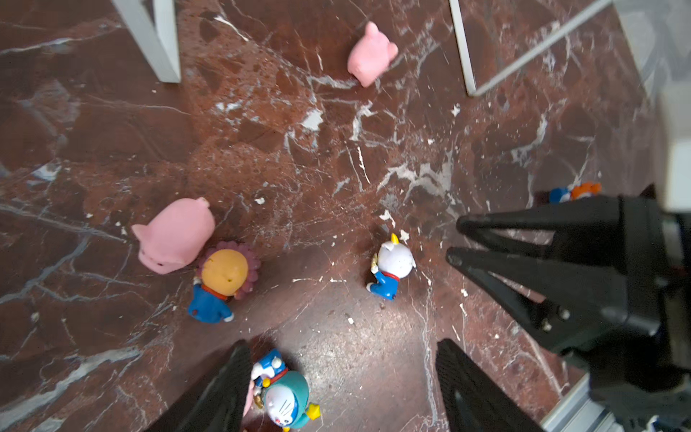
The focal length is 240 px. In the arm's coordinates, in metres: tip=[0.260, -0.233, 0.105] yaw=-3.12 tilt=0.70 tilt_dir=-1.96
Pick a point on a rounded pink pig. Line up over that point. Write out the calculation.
Rounded pink pig: at (174, 237)
Where the gripper would land: (301, 307)
Error right in the picture ≈ -0.080 m
Error up in the picture ≈ 0.047 m
Picture right, in the arm's axes = (cos(yaw), sin(yaw)) = (cos(-3.12), sin(-3.12)) = (-1.000, -0.022)
Picture up, in the arm's axes = (-sin(yaw), cos(yaw)) = (0.022, -1.000)
Move = error right · picture right + error up · picture up = -0.080 · (-1.000, -0.022) + 0.047 · (0.022, -1.000) = (0.081, -0.045) m
Goal = tip + move = (0.260, -0.233) + (0.081, -0.045) = (0.341, -0.278) m
Length of the move = √(0.081² + (-0.045)²) = 0.093 m
Lined up already (within 0.02 m)? 0.093 ≥ 0.02, so no
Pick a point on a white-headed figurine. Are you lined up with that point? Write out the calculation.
White-headed figurine: at (394, 263)
Where the gripper would land: (301, 307)
Error right in the picture ≈ 0.068 m
Error up in the picture ≈ 0.031 m
Picture right, in the arm's axes = (cos(yaw), sin(yaw)) = (cos(-3.12), sin(-3.12)) = (-1.000, -0.022)
Picture up, in the arm's axes = (-sin(yaw), cos(yaw)) = (0.022, -1.000)
Move = error right · picture right + error up · picture up = 0.068 · (-1.000, -0.022) + 0.031 · (0.022, -1.000) = (-0.067, -0.032) m
Goal = tip + move = (0.260, -0.233) + (-0.067, -0.032) = (0.193, -0.265) m
Length of the move = √((-0.067)² + (-0.032)²) = 0.074 m
Lined up (within 0.02 m)? 0.074 ≥ 0.02, so no
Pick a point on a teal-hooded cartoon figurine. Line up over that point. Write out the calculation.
Teal-hooded cartoon figurine: at (281, 389)
Where the gripper would land: (301, 307)
Error right in the picture ≈ -0.015 m
Error up in the picture ≈ -0.041 m
Picture right, in the arm's axes = (cos(yaw), sin(yaw)) = (cos(-3.12), sin(-3.12)) = (-1.000, -0.022)
Picture up, in the arm's axes = (-sin(yaw), cos(yaw)) = (0.022, -1.000)
Move = error right · picture right + error up · picture up = -0.015 · (-1.000, -0.022) + (-0.041) · (0.022, -1.000) = (0.014, 0.041) m
Goal = tip + move = (0.260, -0.233) + (0.014, 0.041) = (0.274, -0.192) m
Length of the move = √(0.014² + 0.041²) = 0.043 m
Lined up already (within 0.02 m)? 0.043 ≥ 0.02, so no
